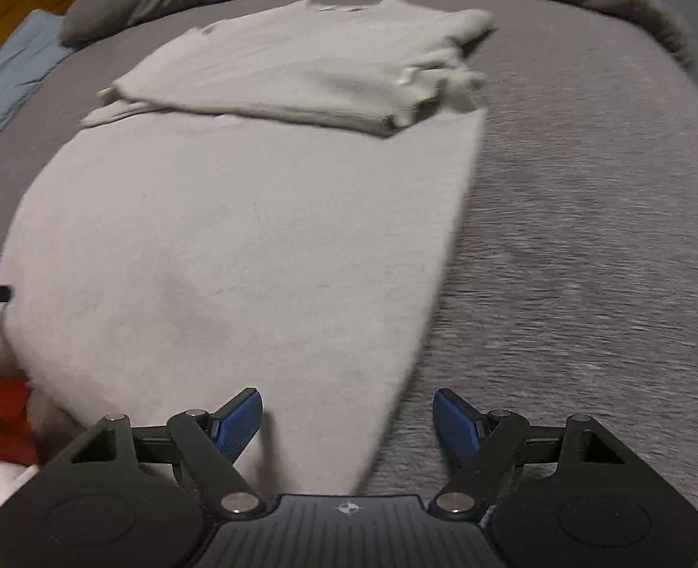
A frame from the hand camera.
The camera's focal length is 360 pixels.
Would you say pixel 481,300 or pixel 107,299 is farther from the camera? Use a full sentence.

Of pixel 481,300 and pixel 107,299, the camera is farther from pixel 107,299.

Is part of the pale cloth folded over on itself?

Yes, the far end of the pale cloth is folded over.

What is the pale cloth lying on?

A grey fabric-covered surface

Depth-wise, which is further back, pixel 325,467 or the spot at 340,9? Use a full sentence.

Of pixel 325,467 and the spot at 340,9, the more distant from the viewpoint is the spot at 340,9.

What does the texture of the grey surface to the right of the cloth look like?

It looks like a mottled, flecked fabric in lighter and darker grey.

Between pixel 107,299 and the spot at 340,9, what's the distance, in mm? Use a full sentence.

The segment joining pixel 107,299 and the spot at 340,9 has a length of 521 mm.

